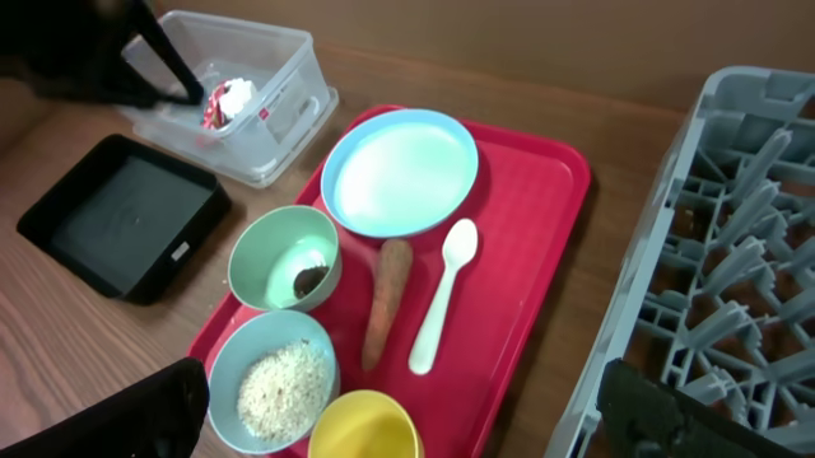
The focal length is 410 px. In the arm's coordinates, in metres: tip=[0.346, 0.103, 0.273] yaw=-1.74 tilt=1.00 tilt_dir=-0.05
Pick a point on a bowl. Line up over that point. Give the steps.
Bowl: pixel (273, 330)
Where the gripper would land: (470, 457)
Offset right in the image: about -0.175 m
Offset up in the image: about 0.105 m
Image right, in the arm's axes = (cos(yaw), sin(yaw)) = (cos(-1.74), sin(-1.74)) = (-0.168, -0.986)
Image up, in the arm's axes = (-sin(yaw), cos(yaw)) = (0.986, -0.168)
Move = offset right * image right + offset up * image up = -0.175 * (-0.168, -0.986) + 0.105 * (0.986, -0.168) = (0.133, 0.155) m
New position = tip + move = (0.346, 0.103) + (0.133, 0.155) = (0.479, 0.258) m
Distance to move = sqrt(0.133^2 + 0.155^2) = 0.204 m
Already lined up (within 0.02 m)? 0.204 >= 0.02, so no
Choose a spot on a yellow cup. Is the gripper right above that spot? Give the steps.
Yellow cup: pixel (363, 430)
Where the gripper would land: (470, 457)
Offset right in the image: about -0.076 m
Offset up in the image: about 0.015 m
Image right, in the arm's axes = (cos(yaw), sin(yaw)) = (cos(-1.74), sin(-1.74)) = (-0.168, -0.986)
Image up, in the arm's axes = (-sin(yaw), cos(yaw)) = (0.986, -0.168)
Move = offset right * image right + offset up * image up = -0.076 * (-0.168, -0.986) + 0.015 * (0.986, -0.168) = (0.028, 0.072) m
New position = tip + move = (0.346, 0.103) + (0.028, 0.072) = (0.374, 0.175) m
Distance to move = sqrt(0.028^2 + 0.072^2) = 0.077 m
Lined up (within 0.02 m)? 0.077 >= 0.02, so no
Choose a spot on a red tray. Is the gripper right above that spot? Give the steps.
Red tray: pixel (522, 204)
Where the gripper would land: (470, 457)
Offset right in the image: about 0.073 m
Offset up in the image: about 0.236 m
Image right, in the arm's axes = (cos(yaw), sin(yaw)) = (cos(-1.74), sin(-1.74)) = (-0.168, -0.986)
Image up, in the arm's axes = (-sin(yaw), cos(yaw)) = (0.986, -0.168)
Move = offset right * image right + offset up * image up = 0.073 * (-0.168, -0.986) + 0.236 * (0.986, -0.168) = (0.220, -0.112) m
New position = tip + move = (0.346, 0.103) + (0.220, -0.112) = (0.566, -0.009) m
Distance to move = sqrt(0.220^2 + (-0.112)^2) = 0.247 m
Lined up (within 0.02 m)? 0.247 >= 0.02, so no
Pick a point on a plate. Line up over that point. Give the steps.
Plate: pixel (400, 171)
Where the gripper would land: (470, 457)
Offset right in the image: about -0.060 m
Offset up in the image: about 0.302 m
Image right, in the arm's axes = (cos(yaw), sin(yaw)) = (cos(-1.74), sin(-1.74)) = (-0.168, -0.986)
Image up, in the arm's axes = (-sin(yaw), cos(yaw)) = (0.986, -0.168)
Move = offset right * image right + offset up * image up = -0.060 * (-0.168, -0.986) + 0.302 * (0.986, -0.168) = (0.308, 0.008) m
New position = tip + move = (0.346, 0.103) + (0.308, 0.008) = (0.654, 0.111) m
Distance to move = sqrt(0.308^2 + 0.008^2) = 0.308 m
Already lined up (within 0.02 m)? 0.308 >= 0.02, so no
